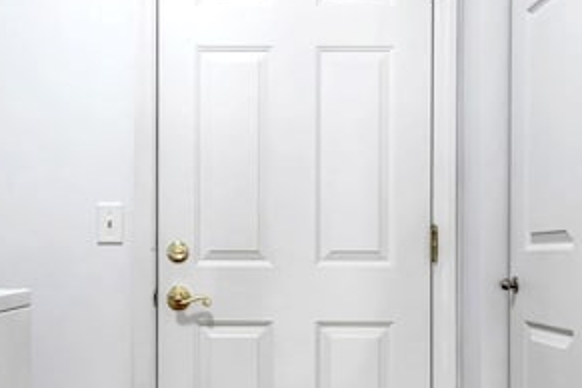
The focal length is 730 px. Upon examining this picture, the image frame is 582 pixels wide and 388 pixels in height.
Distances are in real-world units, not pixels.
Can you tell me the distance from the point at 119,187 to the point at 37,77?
39 centimetres

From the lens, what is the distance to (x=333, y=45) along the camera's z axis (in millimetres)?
2114

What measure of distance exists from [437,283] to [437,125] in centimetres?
45

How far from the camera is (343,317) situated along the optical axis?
2.06 meters

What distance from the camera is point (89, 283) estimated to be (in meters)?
2.01

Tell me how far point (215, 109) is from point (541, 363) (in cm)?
108

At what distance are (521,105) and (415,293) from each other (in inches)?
22.8

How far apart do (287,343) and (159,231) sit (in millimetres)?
481

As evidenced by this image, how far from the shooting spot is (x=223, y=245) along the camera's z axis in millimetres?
2050

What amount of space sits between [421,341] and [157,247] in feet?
2.60

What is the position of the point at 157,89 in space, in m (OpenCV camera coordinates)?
(-0.38, -0.29, 2.07)

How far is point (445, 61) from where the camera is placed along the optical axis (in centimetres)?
211

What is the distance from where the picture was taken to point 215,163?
2.07 m

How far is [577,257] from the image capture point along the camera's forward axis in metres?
1.55

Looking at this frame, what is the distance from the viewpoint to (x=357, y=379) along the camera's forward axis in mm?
2042

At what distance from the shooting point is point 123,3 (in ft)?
6.83

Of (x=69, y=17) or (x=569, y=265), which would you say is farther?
(x=69, y=17)

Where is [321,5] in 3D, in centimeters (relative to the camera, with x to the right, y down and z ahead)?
(8, -53, 213)

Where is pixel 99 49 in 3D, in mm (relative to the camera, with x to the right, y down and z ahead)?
(-546, -408, 2065)
